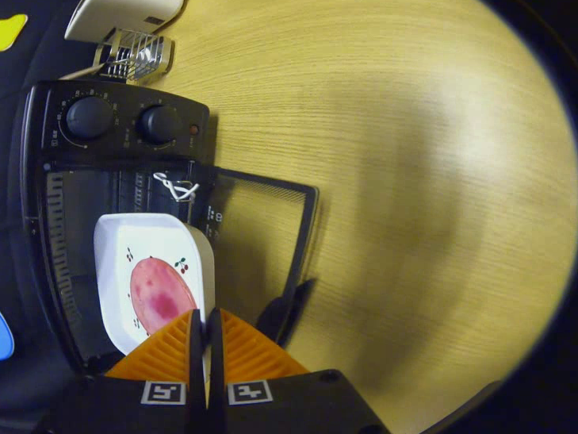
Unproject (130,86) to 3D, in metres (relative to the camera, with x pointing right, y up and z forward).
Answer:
(-0.117, 0.121, 0.153)

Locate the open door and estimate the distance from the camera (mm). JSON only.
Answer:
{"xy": [262, 231], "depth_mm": 242}

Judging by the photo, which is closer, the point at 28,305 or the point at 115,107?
the point at 115,107

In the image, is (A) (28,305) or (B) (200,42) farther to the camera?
(A) (28,305)

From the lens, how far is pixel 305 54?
0.192 m

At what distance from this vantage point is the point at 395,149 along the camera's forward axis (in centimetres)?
18.0

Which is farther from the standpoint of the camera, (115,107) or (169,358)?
(115,107)

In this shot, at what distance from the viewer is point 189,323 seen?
121mm

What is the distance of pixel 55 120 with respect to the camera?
11.2 centimetres

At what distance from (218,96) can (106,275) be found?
247mm

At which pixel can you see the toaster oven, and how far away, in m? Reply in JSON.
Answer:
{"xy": [115, 152], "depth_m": 0.159}

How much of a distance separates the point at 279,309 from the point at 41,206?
222mm

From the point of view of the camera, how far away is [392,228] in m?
0.191

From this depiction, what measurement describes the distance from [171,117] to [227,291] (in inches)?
8.40

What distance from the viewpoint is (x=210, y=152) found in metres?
0.259

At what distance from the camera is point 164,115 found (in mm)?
176

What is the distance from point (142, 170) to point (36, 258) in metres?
0.127

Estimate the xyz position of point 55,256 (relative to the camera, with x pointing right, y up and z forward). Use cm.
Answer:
(-17.8, -3.9, 14.0)

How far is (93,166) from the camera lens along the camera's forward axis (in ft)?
0.491
